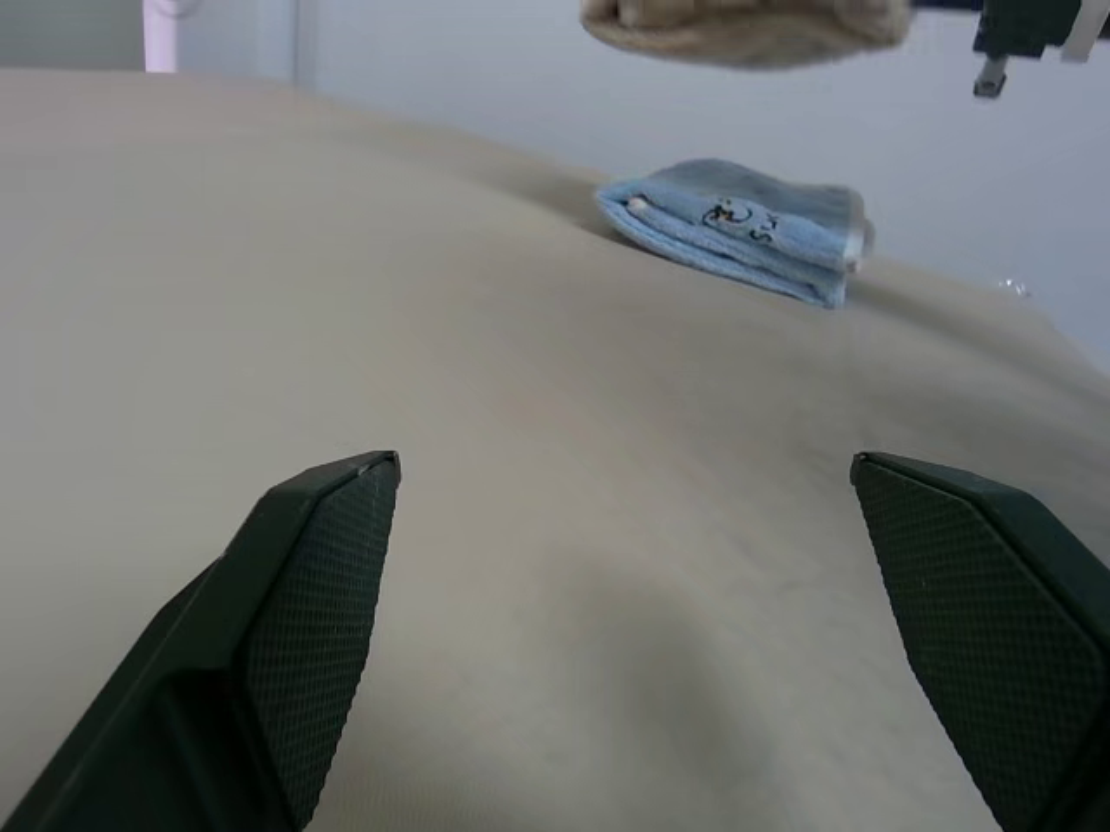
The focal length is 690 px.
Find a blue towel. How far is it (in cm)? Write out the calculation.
Pixel: (737, 224)
Edge pixels: (620, 182), (863, 255)
Size in the image = sqrt((863 - 620)^2 + (255 - 182)^2) = 254 px
Actual size: about 14.4 cm
Depth = focal length * actual size / size in the image = 690 * 14.4 / 254 = 39.1 cm
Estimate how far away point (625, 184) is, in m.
0.41
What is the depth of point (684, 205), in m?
0.39
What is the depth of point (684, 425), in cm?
21.7
